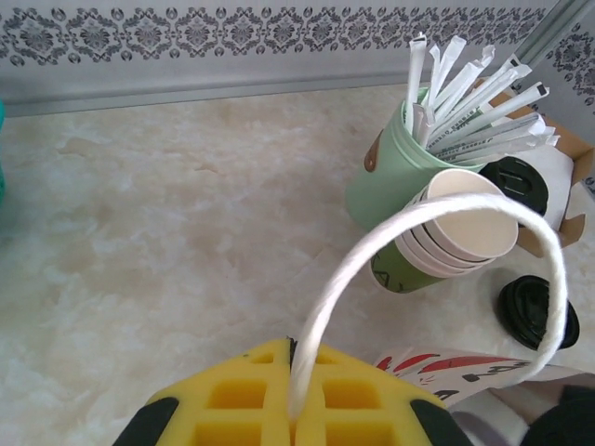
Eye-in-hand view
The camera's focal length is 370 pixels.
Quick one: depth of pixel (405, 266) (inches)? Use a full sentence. In camera coordinates, pixel (405, 266) has a depth of 14.2 inches.
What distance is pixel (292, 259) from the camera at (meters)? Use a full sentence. Pixel (292, 259) has a depth from the camera of 0.431 meters.
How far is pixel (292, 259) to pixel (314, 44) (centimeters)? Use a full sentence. The real-world distance between pixel (292, 259) and pixel (314, 44) is approximately 33.2 centimeters.
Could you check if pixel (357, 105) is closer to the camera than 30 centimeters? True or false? false
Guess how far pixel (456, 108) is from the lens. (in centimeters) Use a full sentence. The camera is separated from pixel (456, 108) by 38.2 centimeters.
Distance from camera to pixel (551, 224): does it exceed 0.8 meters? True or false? false
